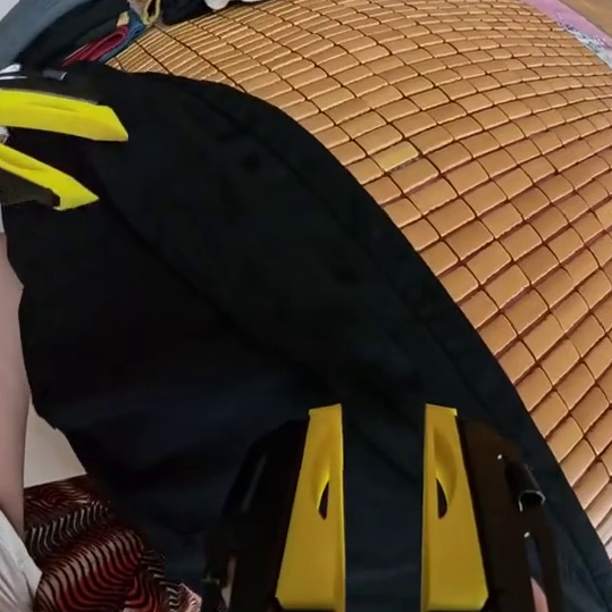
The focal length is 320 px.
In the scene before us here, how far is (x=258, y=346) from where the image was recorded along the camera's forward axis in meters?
0.201

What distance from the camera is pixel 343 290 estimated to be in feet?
0.666

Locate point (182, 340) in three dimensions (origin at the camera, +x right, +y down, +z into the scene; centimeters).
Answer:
(-8.1, 1.8, 20.6)

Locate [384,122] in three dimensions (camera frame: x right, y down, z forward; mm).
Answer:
(55, -157, 249)

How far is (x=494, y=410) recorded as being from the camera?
16.9cm

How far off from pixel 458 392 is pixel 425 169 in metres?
0.169

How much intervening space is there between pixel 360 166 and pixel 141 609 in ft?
1.649

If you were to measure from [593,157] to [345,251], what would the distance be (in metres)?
0.275

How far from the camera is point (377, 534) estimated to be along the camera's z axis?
0.159m

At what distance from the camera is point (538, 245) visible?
205 mm

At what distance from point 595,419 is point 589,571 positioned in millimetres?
126

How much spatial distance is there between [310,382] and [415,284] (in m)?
0.091

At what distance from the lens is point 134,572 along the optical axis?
28.4 centimetres

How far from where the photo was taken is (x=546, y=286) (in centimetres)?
19.3

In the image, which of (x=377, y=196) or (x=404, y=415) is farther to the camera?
(x=377, y=196)

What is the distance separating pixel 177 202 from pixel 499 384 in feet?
0.866

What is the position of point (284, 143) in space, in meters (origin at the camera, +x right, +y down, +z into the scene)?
(-0.021, -0.126, 0.241)

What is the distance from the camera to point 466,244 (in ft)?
0.688

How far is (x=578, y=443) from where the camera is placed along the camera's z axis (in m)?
0.150
